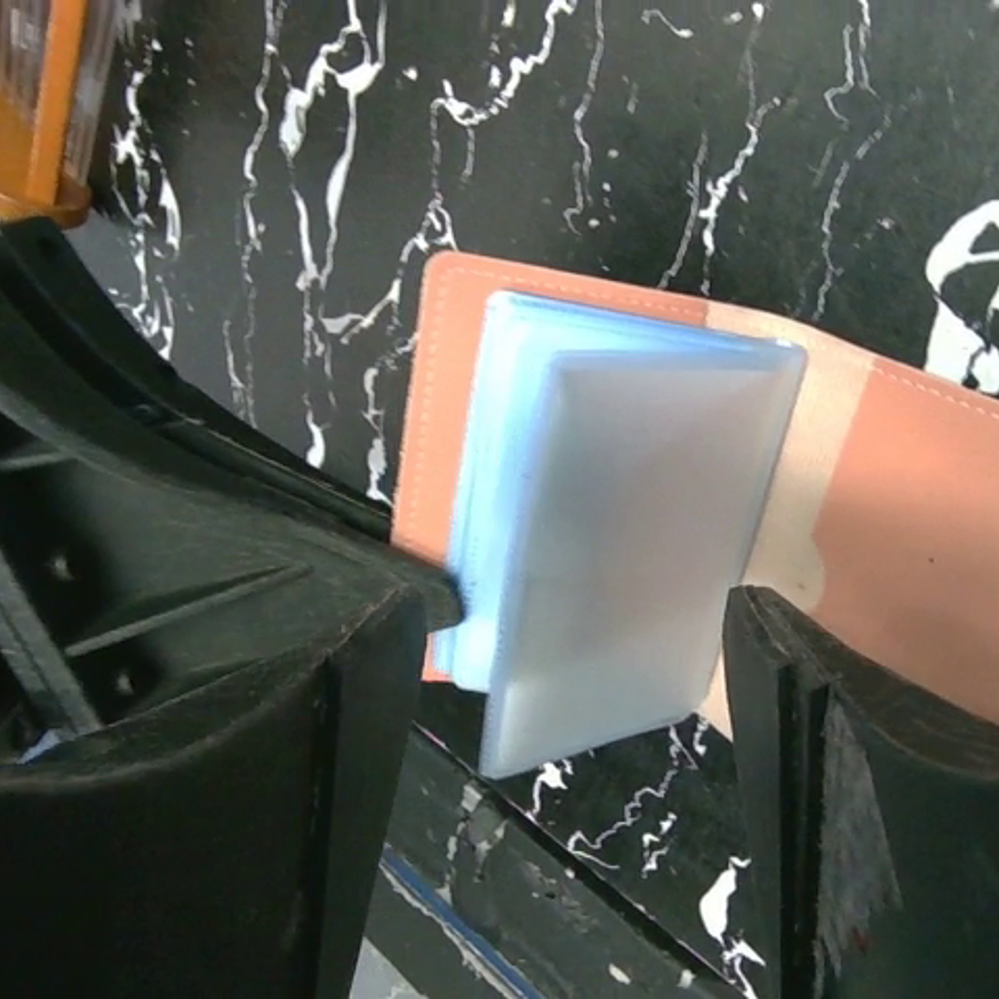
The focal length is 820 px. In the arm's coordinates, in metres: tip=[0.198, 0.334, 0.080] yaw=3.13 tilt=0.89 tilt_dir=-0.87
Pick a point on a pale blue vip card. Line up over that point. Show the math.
Pale blue vip card: pixel (623, 442)
Where the gripper would land: (630, 574)
Offset right in the picture ≈ 0.002 m
Offset up in the picture ≈ 0.027 m
Picture right, in the arm's axes = (cos(yaw), sin(yaw)) = (cos(3.13), sin(3.13)) = (-1.000, 0.012)
Picture up, in the arm's axes = (-sin(yaw), cos(yaw)) = (-0.012, -1.000)
Move = offset right × picture right + offset up × picture up = 0.002 × (-1.000, 0.012) + 0.027 × (-0.012, -1.000) = (-0.002, -0.027) m
Target = tip + move = (0.198, 0.334) + (-0.002, -0.027) = (0.196, 0.307) m
Length of the move = √((-0.002)² + (-0.027)²) = 0.027 m
Lined up before moving (within 0.02 m)? 0.027 ≥ 0.02, so no
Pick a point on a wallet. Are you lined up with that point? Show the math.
Wallet: pixel (964, 535)
Where the gripper would land: (630, 574)
Offset right in the picture ≈ 0.054 m
Offset up in the picture ≈ 0.010 m
Picture right, in the arm's axes = (cos(yaw), sin(yaw)) = (cos(3.13), sin(3.13)) = (-1.000, 0.012)
Picture up, in the arm's axes = (-sin(yaw), cos(yaw)) = (-0.012, -1.000)
Move = offset right × picture right + offset up × picture up = 0.054 × (-1.000, 0.012) + 0.010 × (-0.012, -1.000) = (-0.054, -0.009) m
Target = tip + move = (0.198, 0.334) + (-0.054, -0.009) = (0.144, 0.325) m
Length of the move = √((-0.054)² + (-0.009)²) = 0.055 m
Lined up (within 0.02 m)? 0.055 ≥ 0.02, so no
